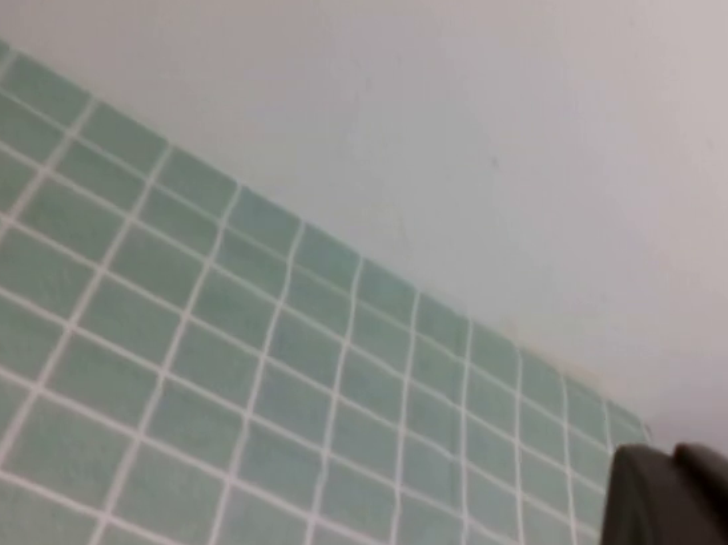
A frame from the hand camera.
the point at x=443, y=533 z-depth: 17.9 inches.
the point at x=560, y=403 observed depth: 24.2 inches.
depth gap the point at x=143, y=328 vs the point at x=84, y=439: 2.1 inches.
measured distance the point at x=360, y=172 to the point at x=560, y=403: 9.7 inches.
